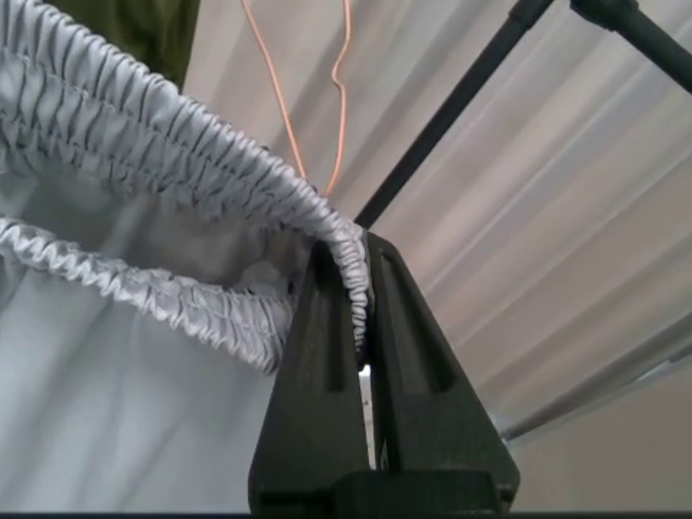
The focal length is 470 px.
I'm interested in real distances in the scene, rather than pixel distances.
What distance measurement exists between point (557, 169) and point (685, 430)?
25.62 inches

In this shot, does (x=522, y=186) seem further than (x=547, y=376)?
No

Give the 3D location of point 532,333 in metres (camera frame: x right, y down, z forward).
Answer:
(0.581, 0.233, 1.506)

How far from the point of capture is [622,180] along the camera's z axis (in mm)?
1194

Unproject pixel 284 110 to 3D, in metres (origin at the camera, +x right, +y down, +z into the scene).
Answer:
(-0.154, -0.370, 1.154)

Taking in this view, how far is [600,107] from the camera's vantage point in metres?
1.093

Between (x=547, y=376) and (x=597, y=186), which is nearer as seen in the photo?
(x=597, y=186)

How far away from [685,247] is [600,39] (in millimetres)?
619

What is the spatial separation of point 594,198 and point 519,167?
21.1 centimetres

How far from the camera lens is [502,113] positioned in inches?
44.66

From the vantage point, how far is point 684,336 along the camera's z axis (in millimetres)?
1334

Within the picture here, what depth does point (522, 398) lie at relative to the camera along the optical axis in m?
1.682

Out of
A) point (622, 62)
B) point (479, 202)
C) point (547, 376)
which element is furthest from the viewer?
point (547, 376)

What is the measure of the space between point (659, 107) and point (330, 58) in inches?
29.21

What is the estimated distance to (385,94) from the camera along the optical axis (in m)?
1.109

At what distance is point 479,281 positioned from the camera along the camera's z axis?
1.408 m

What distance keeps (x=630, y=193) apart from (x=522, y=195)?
0.258m

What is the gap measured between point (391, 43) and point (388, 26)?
0.120ft

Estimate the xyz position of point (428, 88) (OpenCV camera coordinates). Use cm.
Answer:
(19.2, -40.1, 111.3)

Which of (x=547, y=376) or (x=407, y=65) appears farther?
(x=547, y=376)

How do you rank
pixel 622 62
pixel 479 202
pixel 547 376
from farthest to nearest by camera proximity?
pixel 547 376
pixel 479 202
pixel 622 62

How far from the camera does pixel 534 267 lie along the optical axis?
1356 millimetres

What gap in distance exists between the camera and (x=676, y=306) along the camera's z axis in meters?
1.377
